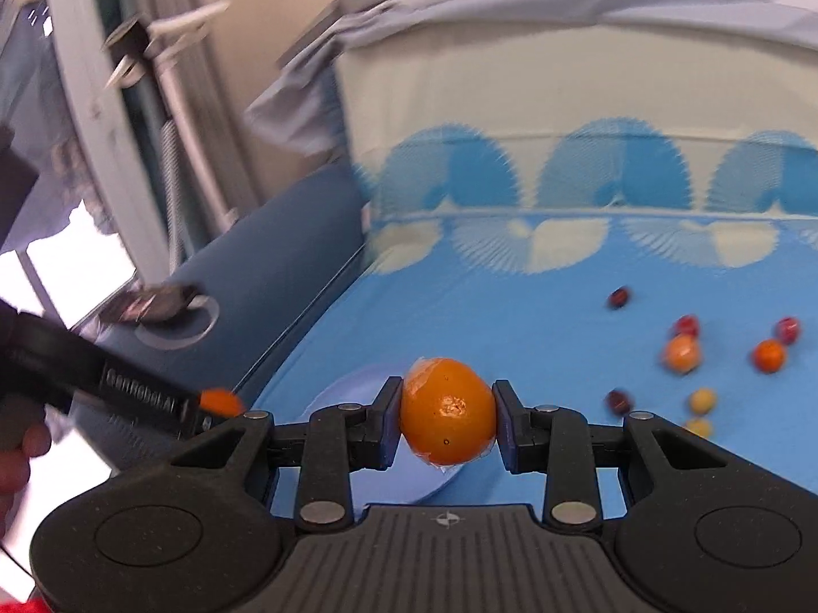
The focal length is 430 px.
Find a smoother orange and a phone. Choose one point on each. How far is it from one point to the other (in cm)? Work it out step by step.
Smoother orange: at (448, 419), depth ≈ 11.6 cm
Phone: at (160, 304), depth ≈ 42.5 cm
Difference across the image ≈ 34.8 cm
Depth difference = 42.5 - 11.6 = 30.9 cm
Total distance = sqrt(difference across the image^2 + depth difference^2) = sqrt(34.8^2 + 30.9^2) = 46.5 cm
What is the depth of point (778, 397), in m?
0.326
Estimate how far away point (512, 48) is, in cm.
62.3
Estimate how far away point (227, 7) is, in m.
0.620
